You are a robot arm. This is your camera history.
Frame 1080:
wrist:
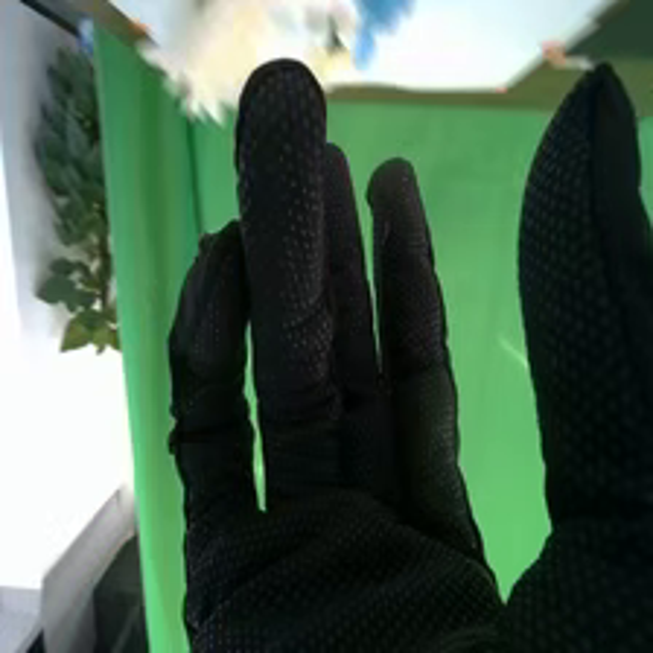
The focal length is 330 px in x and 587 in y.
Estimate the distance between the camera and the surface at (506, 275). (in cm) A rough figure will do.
The surface at (506, 275) appears at a camera distance of 39 cm.
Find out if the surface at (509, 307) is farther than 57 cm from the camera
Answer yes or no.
no
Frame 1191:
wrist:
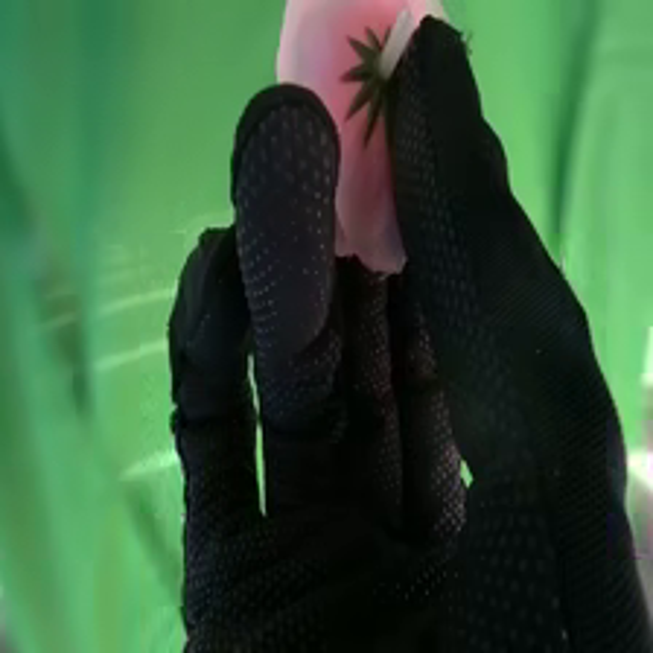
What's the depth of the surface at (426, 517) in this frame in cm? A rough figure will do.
From where the picture was taken, the surface at (426, 517) is about 10 cm away.
